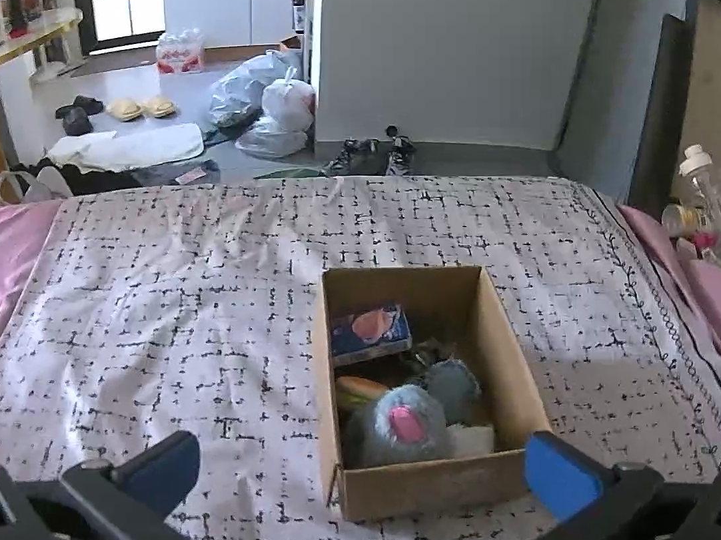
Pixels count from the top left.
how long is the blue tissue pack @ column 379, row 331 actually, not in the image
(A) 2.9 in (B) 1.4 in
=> A
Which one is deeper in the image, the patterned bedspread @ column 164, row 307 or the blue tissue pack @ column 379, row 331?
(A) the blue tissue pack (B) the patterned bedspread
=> B
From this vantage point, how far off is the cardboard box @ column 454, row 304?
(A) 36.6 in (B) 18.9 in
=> B
